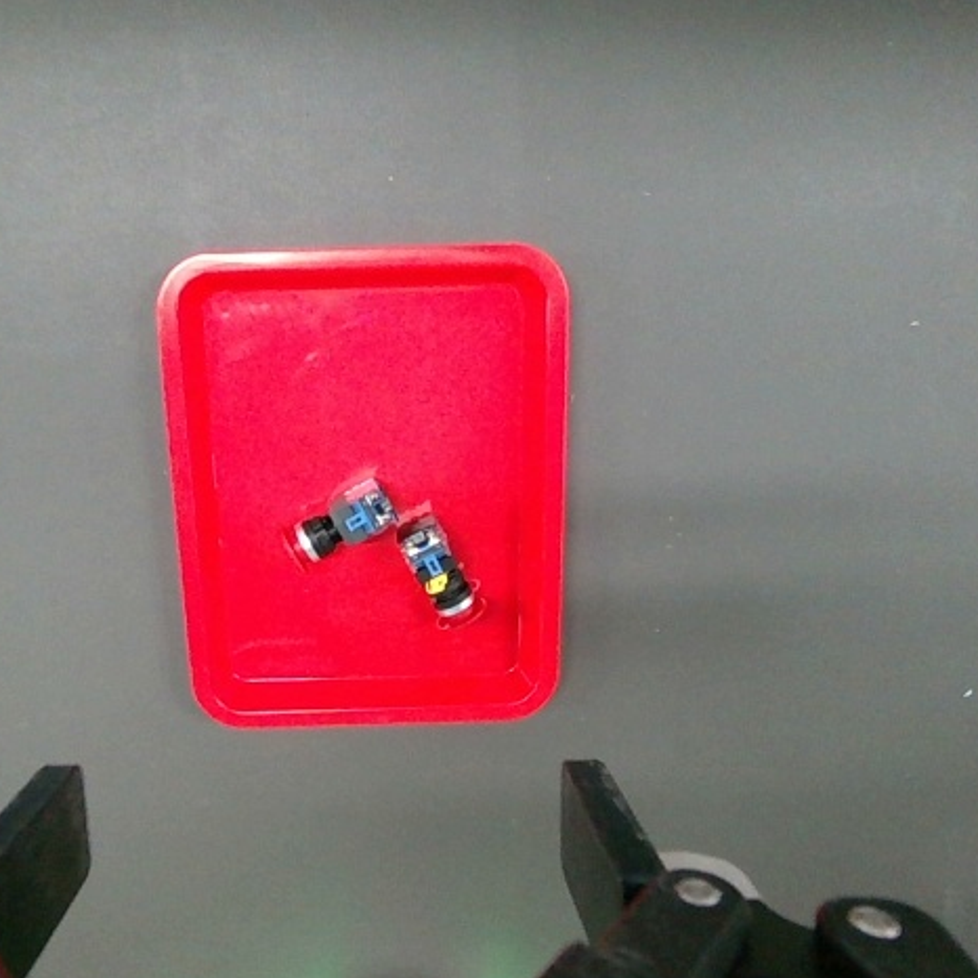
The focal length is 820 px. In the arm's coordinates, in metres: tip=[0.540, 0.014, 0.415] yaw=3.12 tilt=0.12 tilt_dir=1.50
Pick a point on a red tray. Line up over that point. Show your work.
Red tray: at (330, 353)
Where the gripper would land: (366, 471)
Error right in the image ≈ -0.024 m
Error up in the image ≈ 0.083 m
Image right, in the arm's axes = (cos(yaw), sin(yaw)) = (cos(3.12), sin(3.12)) = (-1.000, 0.022)
Image up, in the arm's axes = (-sin(yaw), cos(yaw)) = (-0.022, -1.000)
Move = error right × image right + error up × image up = -0.024 × (-1.000, 0.022) + 0.083 × (-0.022, -1.000) = (0.022, -0.084) m
Goal = tip + move = (0.540, 0.014) + (0.022, -0.084) = (0.562, -0.070) m
Length of the move = √(0.022² + (-0.084)²) = 0.087 m
Already lined up (within 0.02 m)? 0.087 ≥ 0.02, so no
